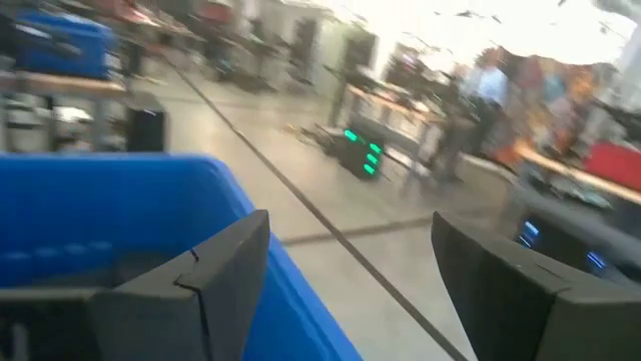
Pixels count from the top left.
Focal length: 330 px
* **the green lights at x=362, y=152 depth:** 3.45 metres
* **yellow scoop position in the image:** yellow scoop not found
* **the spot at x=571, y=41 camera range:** 3.63 metres
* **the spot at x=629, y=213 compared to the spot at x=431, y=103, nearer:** the spot at x=629, y=213
